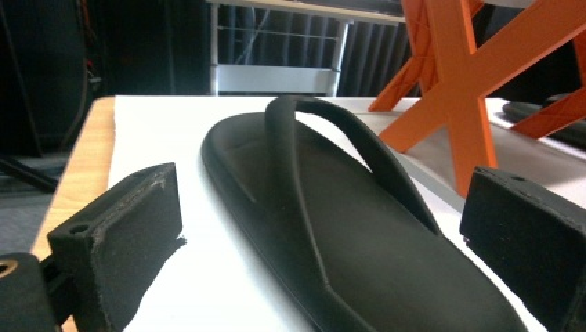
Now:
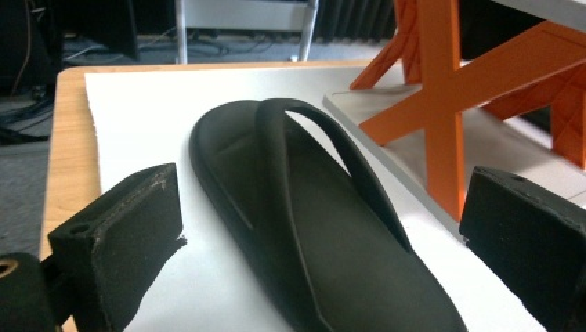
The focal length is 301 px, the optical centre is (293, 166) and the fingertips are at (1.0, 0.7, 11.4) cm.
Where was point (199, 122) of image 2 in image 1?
[214, 127]
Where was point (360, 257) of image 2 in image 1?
[378, 237]
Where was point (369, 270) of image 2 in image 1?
[390, 249]
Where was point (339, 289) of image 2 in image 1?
[353, 266]
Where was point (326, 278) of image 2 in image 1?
[340, 256]
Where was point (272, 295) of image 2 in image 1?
[282, 282]
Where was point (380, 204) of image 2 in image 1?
[402, 187]
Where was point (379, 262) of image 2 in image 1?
[402, 244]
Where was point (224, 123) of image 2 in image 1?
[238, 127]
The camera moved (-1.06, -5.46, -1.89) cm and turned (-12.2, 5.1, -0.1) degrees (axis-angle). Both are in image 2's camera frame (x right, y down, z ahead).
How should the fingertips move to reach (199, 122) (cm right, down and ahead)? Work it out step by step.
Same point in image 1: (214, 127)
Lens distortion: small
Corrected for the turn = (214, 127) rotated by (12.2, -5.1, 0.1) degrees = (180, 57)
Parallax in y = 57 - 122 = -65 px
Pixels from centre = 57 - 166 = -109 px
Depth = (focal length * move down - pixels from centre * move ahead) / parallax = (301 * (-5.46) - (-109) * (-1.89)) / (-65) = (-1643.46 - 206.01) / (-65) = -1849.47 / (-65) = 28.5 cm
Right of the camera = (x - centre x) * depth / focal length = (199 - 293) * 28.5 / 301 = -8.9 cm
Down from the camera = (y - centre y) * depth / focal length = (122 - 166) * 28.5 / 301 = -4.2 cm
Offset = (right, down, depth) - fingertips = (-8.9, -4.2, 28.5) - (1.0, 0.7, 11.4) = (-9.9, -4.9, 17.1) cm
If I closed now, would that point be between the fingertips? no
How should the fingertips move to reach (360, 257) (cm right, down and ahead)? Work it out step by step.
Same point in image 1: (378, 237)
Lens distortion: small
Corrected for the turn = (378, 237) rotated by (12.2, -5.1, 0.1) degrees = (348, 171)
Parallax in y = 171 - 257 = -86 px
Pixels from centre = 171 - 166 = 5 px
Depth = (focal length * move down - pixels from centre * move ahead) / parallax = (301 * (-5.46) - 5 * (-1.89)) / (-86) = (-1643.46 - (-9.45)) / (-86) = -1634.01 / (-86) = 19.0 cm
Right of the camera = (x - centre x) * depth / focal length = (360 - 293) * 19.0 / 301 = 4.2 cm
Down from the camera = (y - centre y) * depth / focal length = (257 - 166) * 19.0 / 301 = 5.7 cm
Offset = (right, down, depth) - fingertips = (4.2, 5.7, 19.0) - (1.0, 0.7, 11.4) = (3.2, 5.0, 7.6) cm
If I closed now, would that point be between the fingertips? no
